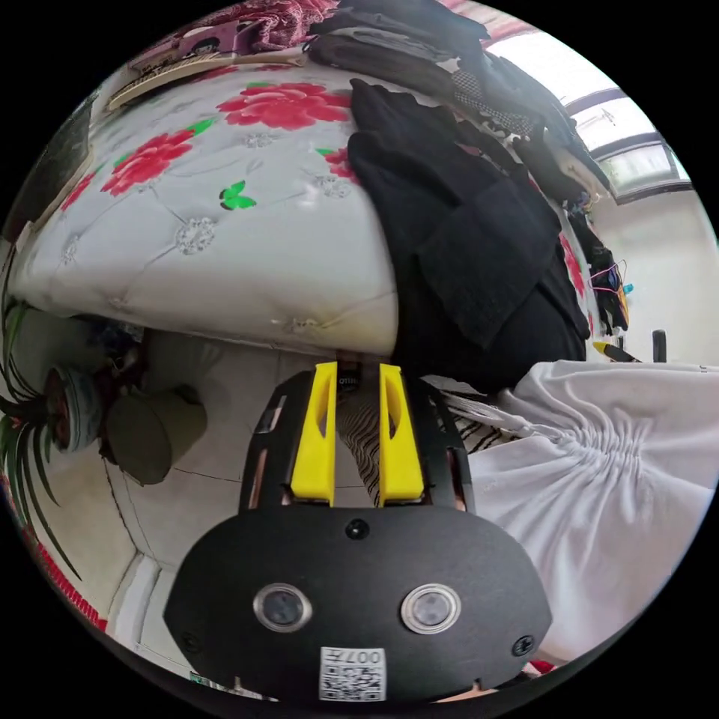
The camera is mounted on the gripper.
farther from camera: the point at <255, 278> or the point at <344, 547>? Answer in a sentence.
That's the point at <255, 278>.
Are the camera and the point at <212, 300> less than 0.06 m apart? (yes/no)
no
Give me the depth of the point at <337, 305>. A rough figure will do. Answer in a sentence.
That's 0.17 m.
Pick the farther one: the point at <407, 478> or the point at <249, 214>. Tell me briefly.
The point at <249, 214>, I'd say.
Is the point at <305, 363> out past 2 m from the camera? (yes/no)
no
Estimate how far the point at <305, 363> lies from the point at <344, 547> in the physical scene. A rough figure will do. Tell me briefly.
Close to 0.96 m.
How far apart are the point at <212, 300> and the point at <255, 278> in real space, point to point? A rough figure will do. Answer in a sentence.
My estimate is 0.04 m.
